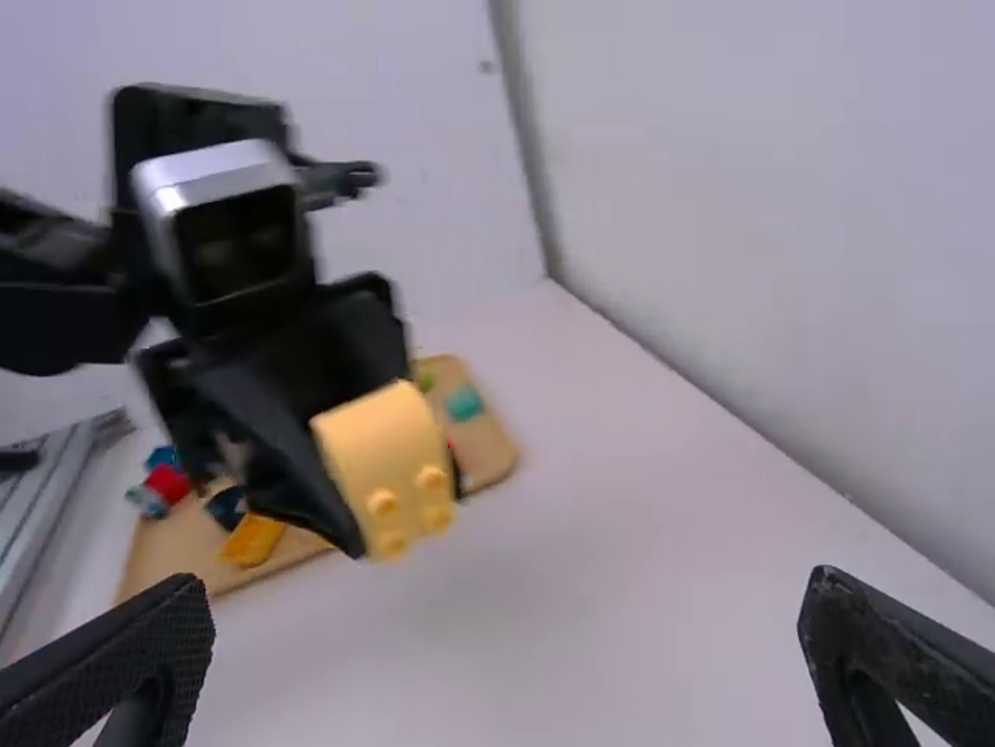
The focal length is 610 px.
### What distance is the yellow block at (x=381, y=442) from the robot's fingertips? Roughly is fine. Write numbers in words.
eighty-nine millimetres

